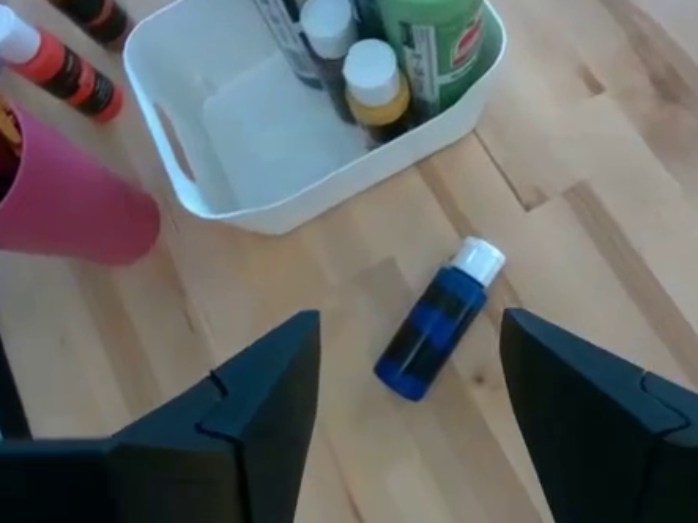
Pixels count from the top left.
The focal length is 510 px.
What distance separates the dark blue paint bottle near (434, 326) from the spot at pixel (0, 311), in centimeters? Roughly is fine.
32 centimetres

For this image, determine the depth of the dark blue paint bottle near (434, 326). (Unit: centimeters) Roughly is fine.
29 centimetres

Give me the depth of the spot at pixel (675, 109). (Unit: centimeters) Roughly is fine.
31 centimetres

